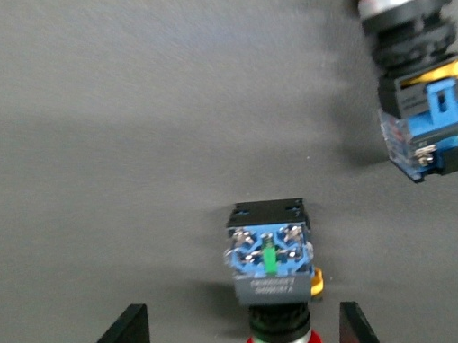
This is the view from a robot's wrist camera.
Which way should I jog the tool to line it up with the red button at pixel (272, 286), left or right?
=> Right
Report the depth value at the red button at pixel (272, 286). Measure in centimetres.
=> 15.0cm
